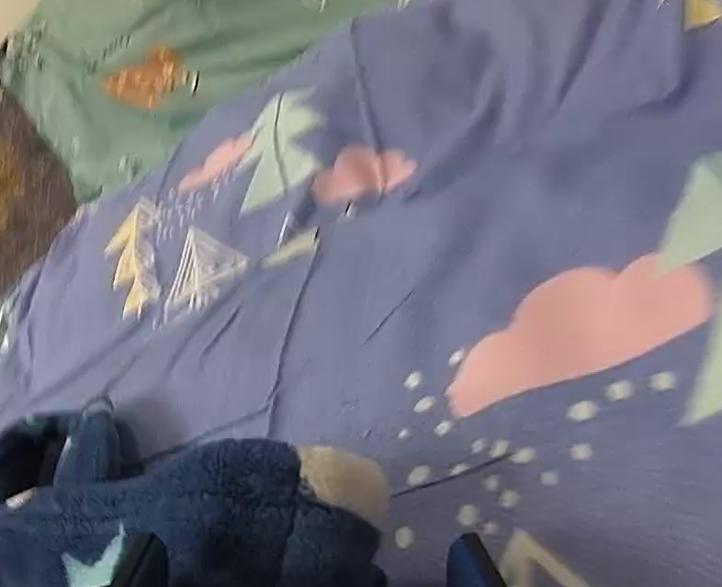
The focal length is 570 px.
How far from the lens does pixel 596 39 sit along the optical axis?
40.7 centimetres

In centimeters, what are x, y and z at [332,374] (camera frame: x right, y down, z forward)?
(-1.1, 3.2, 22.2)

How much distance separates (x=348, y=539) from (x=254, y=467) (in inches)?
1.19

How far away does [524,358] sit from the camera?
173 mm

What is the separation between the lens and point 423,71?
488mm

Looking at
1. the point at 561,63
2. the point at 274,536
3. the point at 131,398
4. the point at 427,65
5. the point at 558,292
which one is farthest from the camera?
the point at 427,65

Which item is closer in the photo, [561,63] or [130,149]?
[561,63]

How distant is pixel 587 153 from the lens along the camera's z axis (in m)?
0.24

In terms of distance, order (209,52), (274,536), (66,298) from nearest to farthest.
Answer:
(274,536) < (66,298) < (209,52)

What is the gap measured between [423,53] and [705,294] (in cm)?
41.9

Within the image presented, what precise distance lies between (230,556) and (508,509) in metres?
0.07

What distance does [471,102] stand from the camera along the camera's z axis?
45.7 centimetres

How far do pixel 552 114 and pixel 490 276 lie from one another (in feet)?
0.85

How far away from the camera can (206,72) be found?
0.90 meters

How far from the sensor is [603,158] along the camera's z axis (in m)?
0.23

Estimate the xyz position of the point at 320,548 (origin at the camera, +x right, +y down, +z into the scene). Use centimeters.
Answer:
(-0.9, 5.7, 11.8)

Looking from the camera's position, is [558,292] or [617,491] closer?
[617,491]

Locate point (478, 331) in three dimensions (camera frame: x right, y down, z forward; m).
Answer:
(0.041, 0.012, 0.195)

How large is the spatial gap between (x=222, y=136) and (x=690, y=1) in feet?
1.57

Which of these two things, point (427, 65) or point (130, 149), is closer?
point (427, 65)

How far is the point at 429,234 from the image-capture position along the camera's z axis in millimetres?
253

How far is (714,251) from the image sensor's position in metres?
0.15

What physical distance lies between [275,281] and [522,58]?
30.4 centimetres
